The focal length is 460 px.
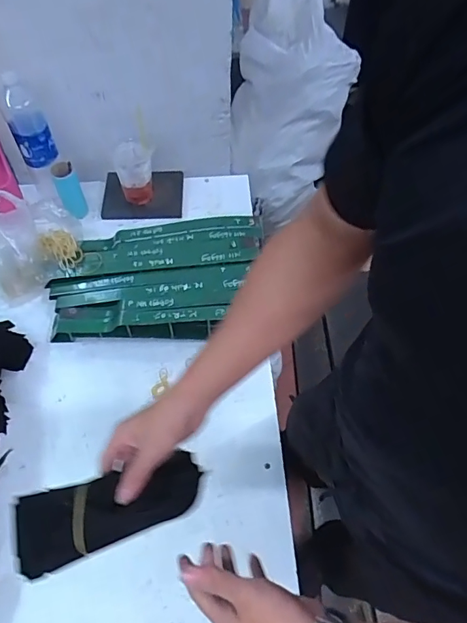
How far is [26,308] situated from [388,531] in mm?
867

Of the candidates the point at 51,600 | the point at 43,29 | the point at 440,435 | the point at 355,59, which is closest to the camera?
the point at 440,435

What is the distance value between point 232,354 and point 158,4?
1.093 meters

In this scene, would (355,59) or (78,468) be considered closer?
(78,468)

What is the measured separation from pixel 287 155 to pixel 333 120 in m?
0.159

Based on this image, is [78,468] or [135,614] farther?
[78,468]

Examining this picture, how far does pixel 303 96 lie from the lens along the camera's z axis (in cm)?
132.4

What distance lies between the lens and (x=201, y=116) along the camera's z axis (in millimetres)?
1386

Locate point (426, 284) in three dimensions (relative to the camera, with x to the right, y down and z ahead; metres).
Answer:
(0.105, -0.014, 0.257)

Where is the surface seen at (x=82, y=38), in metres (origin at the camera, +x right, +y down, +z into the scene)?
(-0.373, -0.667, 1.150)

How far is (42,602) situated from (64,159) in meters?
0.936

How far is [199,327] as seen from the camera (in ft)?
3.069

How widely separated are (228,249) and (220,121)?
486 mm

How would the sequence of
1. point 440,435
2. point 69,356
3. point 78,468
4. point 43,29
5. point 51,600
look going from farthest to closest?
1. point 43,29
2. point 69,356
3. point 78,468
4. point 51,600
5. point 440,435

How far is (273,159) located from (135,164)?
0.522 metres

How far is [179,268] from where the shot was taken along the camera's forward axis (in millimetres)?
962

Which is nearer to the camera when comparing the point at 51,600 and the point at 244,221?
the point at 51,600

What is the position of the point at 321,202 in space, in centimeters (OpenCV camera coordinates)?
(8.3, -10.3, 45.0)

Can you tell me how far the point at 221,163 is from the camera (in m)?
1.363

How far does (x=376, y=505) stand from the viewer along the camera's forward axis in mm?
420

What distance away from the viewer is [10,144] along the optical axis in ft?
3.845

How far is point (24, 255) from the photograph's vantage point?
92.2 cm

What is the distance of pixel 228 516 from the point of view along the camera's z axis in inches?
30.30
